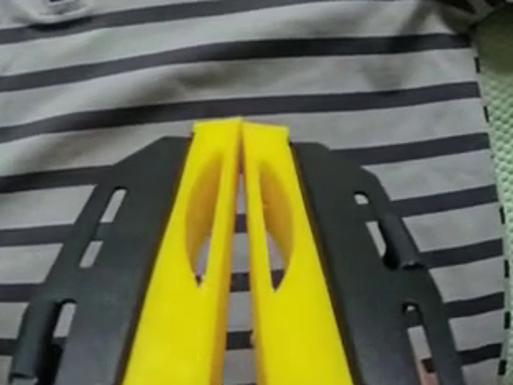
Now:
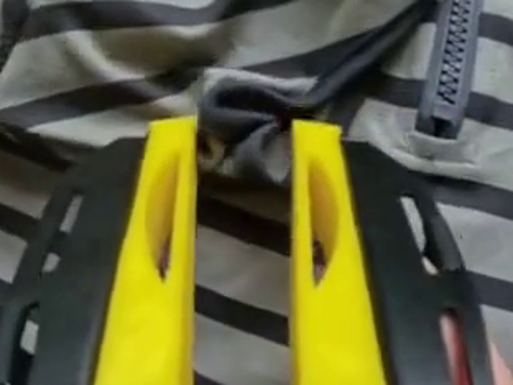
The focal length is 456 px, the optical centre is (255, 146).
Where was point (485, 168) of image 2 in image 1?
[94, 7]
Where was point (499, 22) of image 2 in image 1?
out of view
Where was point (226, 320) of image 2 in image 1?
out of view
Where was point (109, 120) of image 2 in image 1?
out of view
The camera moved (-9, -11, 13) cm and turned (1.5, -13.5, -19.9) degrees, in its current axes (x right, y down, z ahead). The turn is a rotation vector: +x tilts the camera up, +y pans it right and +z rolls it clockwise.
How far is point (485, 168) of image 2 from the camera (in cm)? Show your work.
Same point in image 1: (94, 7)
Lens distortion: too large to triangulate
Estimated depth ~ 16.0 cm
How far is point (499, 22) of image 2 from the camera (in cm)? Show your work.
Same point in image 1: out of view, so can't triangulate
Estimated depth ~ 16.8 cm
